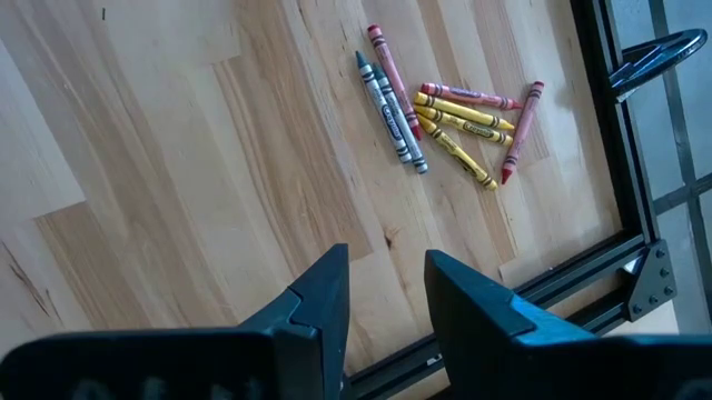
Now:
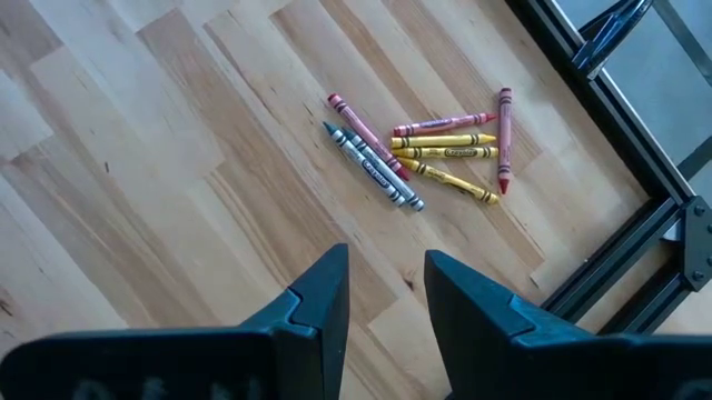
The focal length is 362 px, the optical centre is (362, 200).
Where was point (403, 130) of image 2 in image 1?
[431, 88]
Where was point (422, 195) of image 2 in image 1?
[428, 159]
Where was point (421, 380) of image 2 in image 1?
[370, 335]
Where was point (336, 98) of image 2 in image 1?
[377, 30]
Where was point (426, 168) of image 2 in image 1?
[441, 134]
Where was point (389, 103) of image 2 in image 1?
[426, 56]
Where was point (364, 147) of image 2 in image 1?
[389, 91]
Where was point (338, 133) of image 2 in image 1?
[367, 69]
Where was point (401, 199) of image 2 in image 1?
[407, 156]
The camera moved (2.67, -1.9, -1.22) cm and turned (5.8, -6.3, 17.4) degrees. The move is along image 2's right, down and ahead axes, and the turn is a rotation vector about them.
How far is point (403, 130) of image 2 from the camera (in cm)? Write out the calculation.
Match in image 1: (431, 88)
Lens distortion: small
Corrected for the turn = (431, 88) rotated by (-5.8, 6.3, -17.4) degrees = (439, 103)
Parallax in x = 439 - 403 = 36 px
Pixels from centre = 439 - 362 = 77 px
Depth = (focal length * move right - pixels from centre * move ahead) / parallax = (362 * 2.67 - 77 * (-1.22)) / 36 = (966.54 - (-93.94)) / 36 = 1060.48 / 36 = 29.5 cm
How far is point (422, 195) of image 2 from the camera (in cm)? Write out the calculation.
Match in image 1: (428, 159)
Lens distortion: small
Corrected for the turn = (428, 159) rotated by (-5.8, 6.3, -17.4) degrees = (459, 171)
Parallax in x = 459 - 422 = 37 px
Pixels from centre = 459 - 362 = 97 px
Depth = (focal length * move right - pixels from centre * move ahead) / parallax = (362 * 2.67 - 97 * (-1.22)) / 37 = (966.54 - (-118.34)) / 37 = 1084.88 / 37 = 29.3 cm
